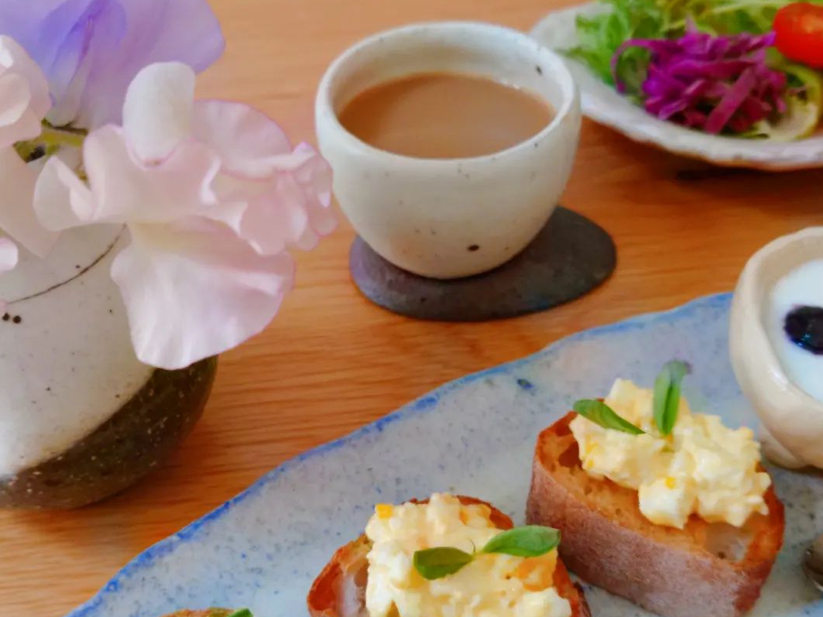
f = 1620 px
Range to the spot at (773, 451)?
0.452 m
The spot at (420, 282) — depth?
0.511 m
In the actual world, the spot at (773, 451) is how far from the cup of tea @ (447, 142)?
0.136 m
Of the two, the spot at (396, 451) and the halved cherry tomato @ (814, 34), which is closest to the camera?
the spot at (396, 451)
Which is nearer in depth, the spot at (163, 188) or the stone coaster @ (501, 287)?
the spot at (163, 188)
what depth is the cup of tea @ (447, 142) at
0.494 m
